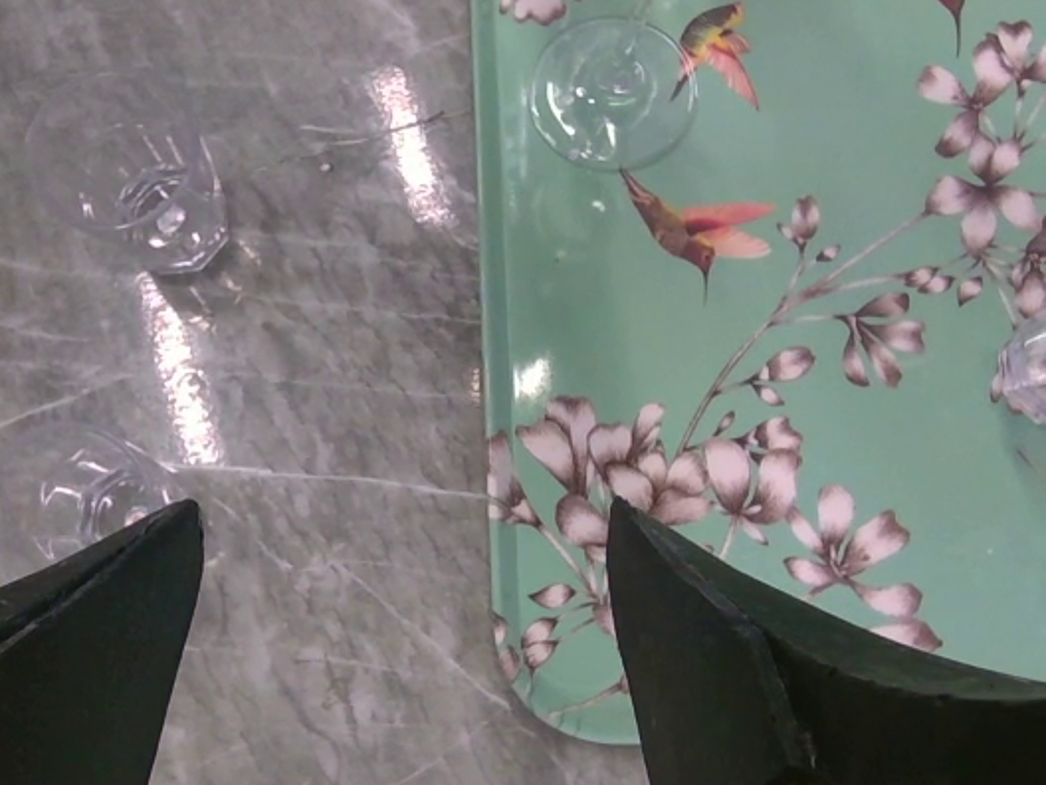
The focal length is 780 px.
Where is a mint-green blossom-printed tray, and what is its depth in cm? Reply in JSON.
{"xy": [811, 419], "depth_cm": 32.4}
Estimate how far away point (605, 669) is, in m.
0.312
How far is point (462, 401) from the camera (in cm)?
33.4
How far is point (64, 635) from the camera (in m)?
0.094
